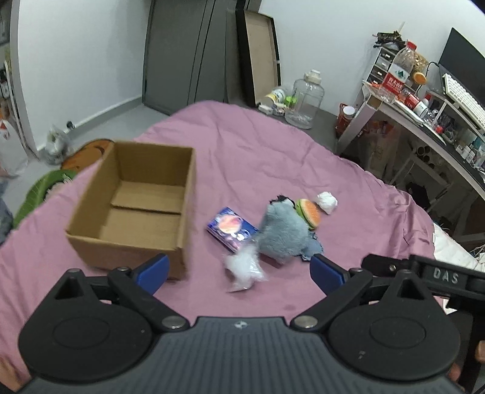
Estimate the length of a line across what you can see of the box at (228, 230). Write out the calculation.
Physical span ≈ 5.4 cm
Opposite edges: (220, 241), (241, 217)
Span in the image = sqrt((241 - 220)^2 + (241 - 217)^2) = 32 px
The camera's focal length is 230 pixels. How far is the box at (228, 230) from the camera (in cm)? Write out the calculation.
Depth = focal length * physical span / span in the image = 230 * 5.4 / 32 = 38.8 cm
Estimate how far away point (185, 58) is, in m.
1.195
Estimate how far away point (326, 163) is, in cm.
59.5
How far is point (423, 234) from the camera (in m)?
0.479
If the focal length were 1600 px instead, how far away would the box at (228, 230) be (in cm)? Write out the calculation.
Depth = focal length * physical span / span in the image = 1600 * 5.4 / 32 = 270.0 cm
